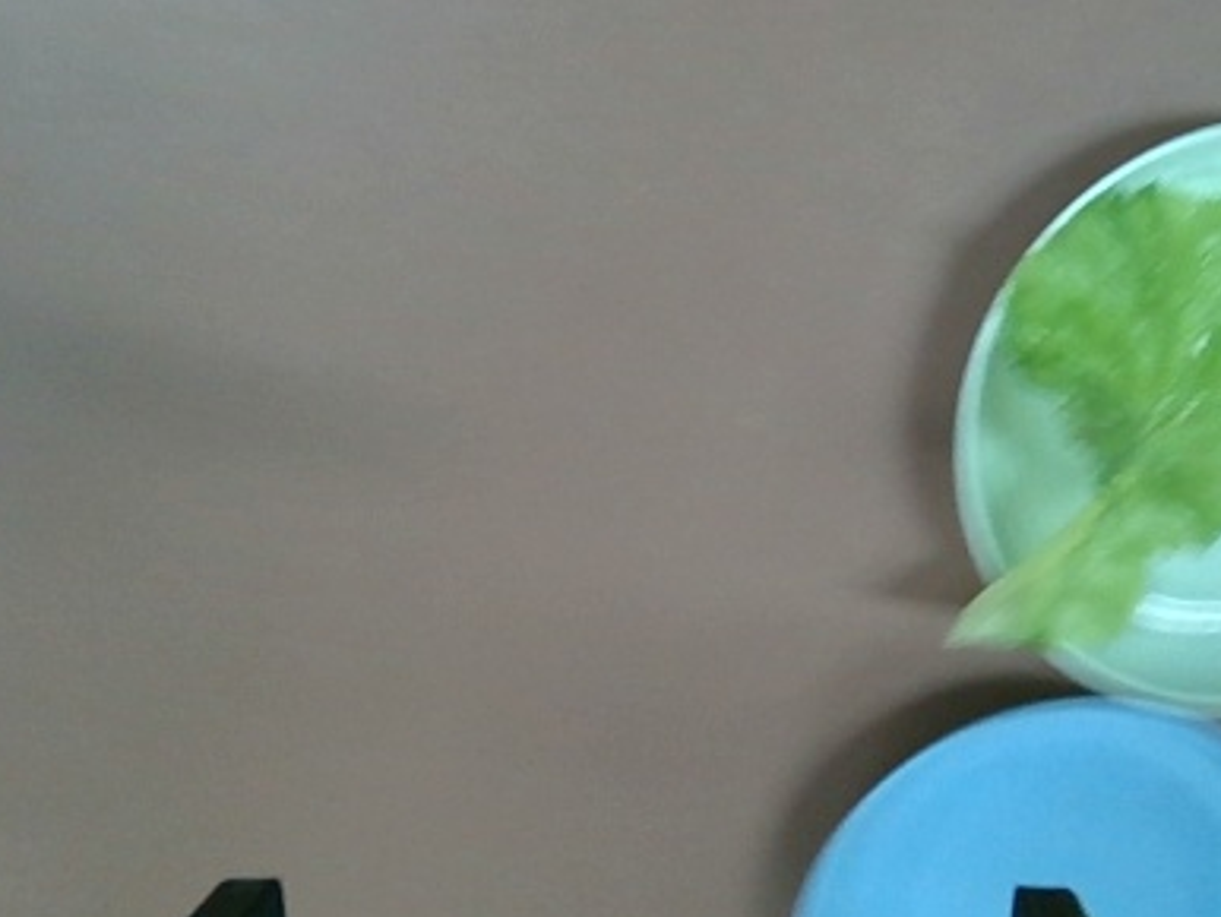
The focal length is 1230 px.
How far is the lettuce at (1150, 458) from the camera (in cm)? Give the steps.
Physical size: about 14.4 cm
Opposite edges: (1124, 628), (1191, 194)
Size in pixels = sqrt((1191 - 1124)^2 + (628 - 194)^2) = 439 px
Depth = focal length * physical size / size in pixels = 1230 * 14.4 / 439 = 40.3 cm
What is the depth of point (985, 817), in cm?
45.2
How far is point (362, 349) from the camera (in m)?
0.408
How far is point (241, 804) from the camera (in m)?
0.447
